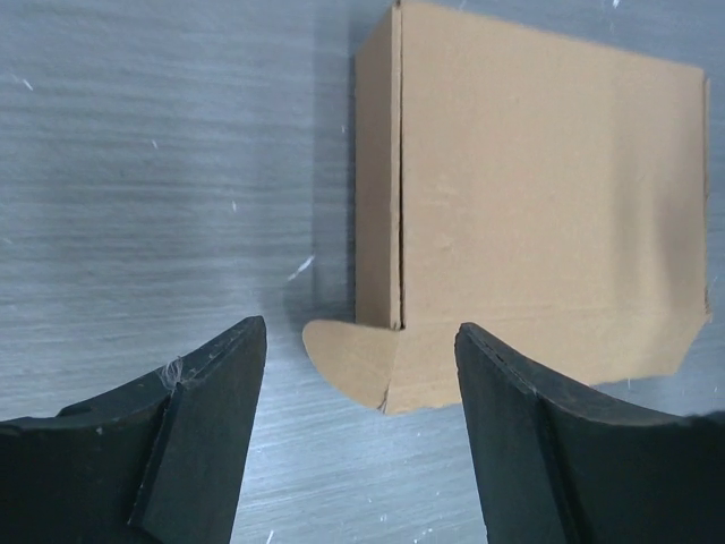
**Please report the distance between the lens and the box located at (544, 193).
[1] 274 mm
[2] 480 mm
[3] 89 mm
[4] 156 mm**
[1]

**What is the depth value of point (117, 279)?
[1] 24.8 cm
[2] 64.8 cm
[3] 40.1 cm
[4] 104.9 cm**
[1]

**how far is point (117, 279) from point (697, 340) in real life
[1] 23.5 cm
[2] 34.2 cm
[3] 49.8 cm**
[3]

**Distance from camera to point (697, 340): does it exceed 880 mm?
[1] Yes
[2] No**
[2]

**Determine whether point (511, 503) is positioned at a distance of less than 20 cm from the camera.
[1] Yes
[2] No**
[1]

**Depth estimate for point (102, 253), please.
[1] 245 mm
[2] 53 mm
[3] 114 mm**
[1]

